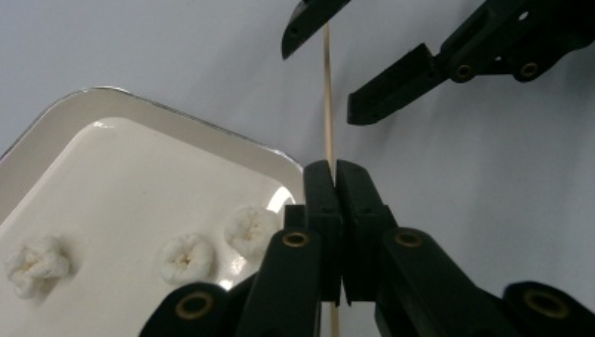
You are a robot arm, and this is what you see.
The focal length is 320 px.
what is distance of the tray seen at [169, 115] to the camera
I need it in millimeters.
The depth of the tray seen at [169, 115] is 163 millimeters.
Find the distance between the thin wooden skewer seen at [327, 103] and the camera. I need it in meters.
The distance from the camera to the thin wooden skewer seen at [327, 103] is 0.181 meters.
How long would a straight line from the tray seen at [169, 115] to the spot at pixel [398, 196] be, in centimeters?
The estimated distance from the spot at pixel [398, 196] to the tray seen at [169, 115] is 12.2 centimeters.
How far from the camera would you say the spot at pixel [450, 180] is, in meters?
From the lens, the spot at pixel [450, 180] is about 0.162 meters away.
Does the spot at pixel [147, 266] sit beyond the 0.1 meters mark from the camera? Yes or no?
Yes
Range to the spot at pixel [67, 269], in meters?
In this image, the depth of the spot at pixel [67, 269] is roughly 0.144 meters.
